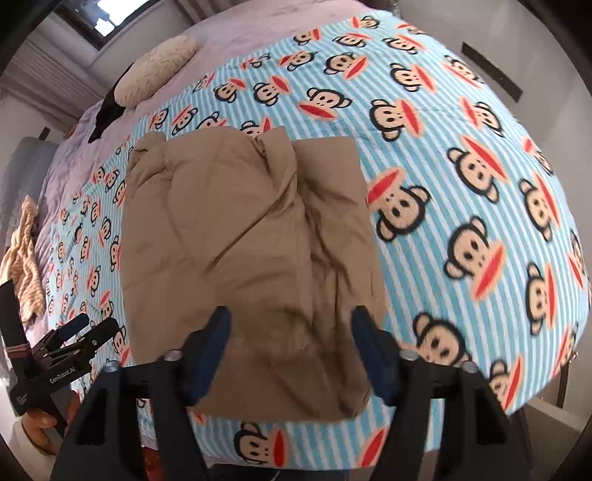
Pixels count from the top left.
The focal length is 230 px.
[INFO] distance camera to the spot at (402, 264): 21.8 cm
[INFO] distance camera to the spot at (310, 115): 30.3 cm
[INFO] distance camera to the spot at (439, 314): 19.0 cm
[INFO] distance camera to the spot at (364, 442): 17.2 cm
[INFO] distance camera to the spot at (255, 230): 19.2 cm
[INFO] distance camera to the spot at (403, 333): 20.0 cm
